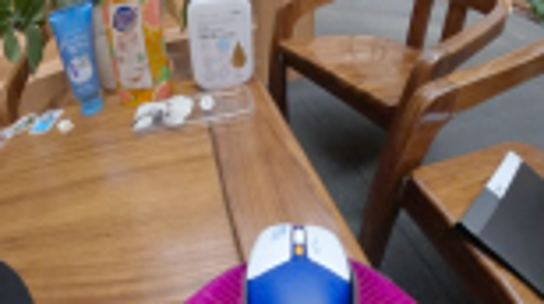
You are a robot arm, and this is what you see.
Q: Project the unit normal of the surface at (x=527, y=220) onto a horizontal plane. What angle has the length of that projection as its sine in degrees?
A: 3
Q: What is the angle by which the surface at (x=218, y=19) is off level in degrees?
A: 86
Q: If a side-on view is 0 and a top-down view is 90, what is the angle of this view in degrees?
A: 38
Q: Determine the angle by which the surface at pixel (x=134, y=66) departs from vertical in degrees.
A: 1
